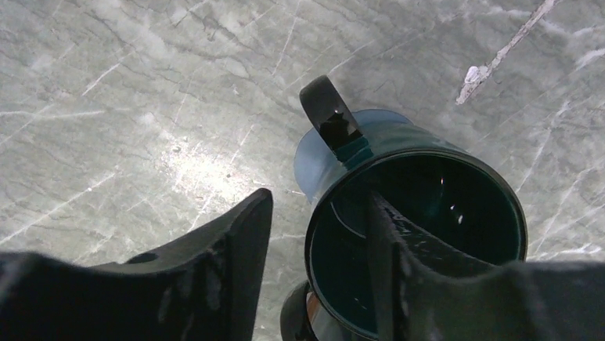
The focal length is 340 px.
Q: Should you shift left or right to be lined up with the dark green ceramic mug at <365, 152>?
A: right
